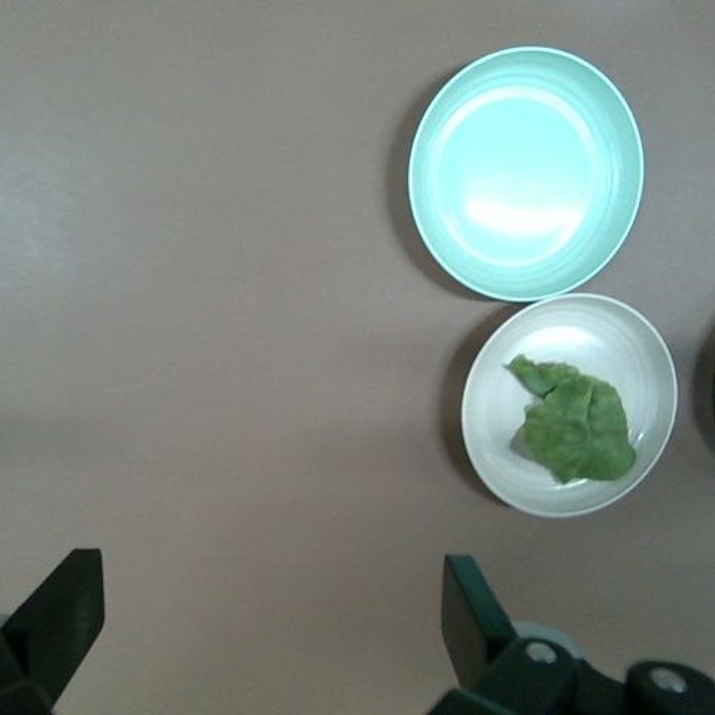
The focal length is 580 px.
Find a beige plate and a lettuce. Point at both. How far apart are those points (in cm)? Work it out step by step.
Beige plate: at (633, 352), depth ≈ 51.0 cm
Lettuce: at (572, 425), depth ≈ 50.0 cm
Offset in the image plane ≈ 8.7 cm
Depth offset = 51.0 − 50.0 = 1.0 cm
Total distance = √(offset in the image plane² + depth offset²) = √(8.7² + 1.0²) = 8.8 cm
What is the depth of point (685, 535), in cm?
55.9
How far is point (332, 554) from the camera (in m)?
0.523
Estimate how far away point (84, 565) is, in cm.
13.8
